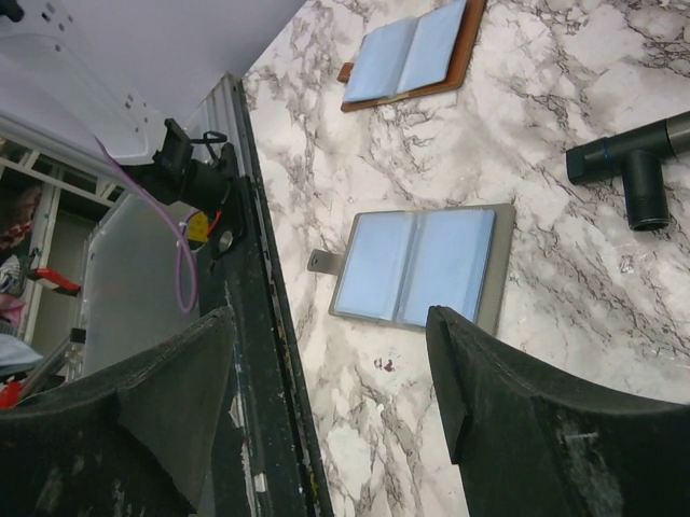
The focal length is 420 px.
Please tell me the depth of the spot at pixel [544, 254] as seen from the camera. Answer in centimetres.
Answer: About 28.9 cm.
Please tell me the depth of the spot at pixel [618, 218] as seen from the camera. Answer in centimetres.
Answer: About 26.5 cm.
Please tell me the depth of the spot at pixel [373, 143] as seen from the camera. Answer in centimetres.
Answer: About 44.3 cm.
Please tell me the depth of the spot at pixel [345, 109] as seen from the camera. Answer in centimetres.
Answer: About 48.9 cm.
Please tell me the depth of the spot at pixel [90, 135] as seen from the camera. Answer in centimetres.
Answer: About 77.6 cm.
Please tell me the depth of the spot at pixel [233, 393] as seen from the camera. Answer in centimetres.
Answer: About 46.2 cm.
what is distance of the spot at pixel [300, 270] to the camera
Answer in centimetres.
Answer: About 45.8 cm.
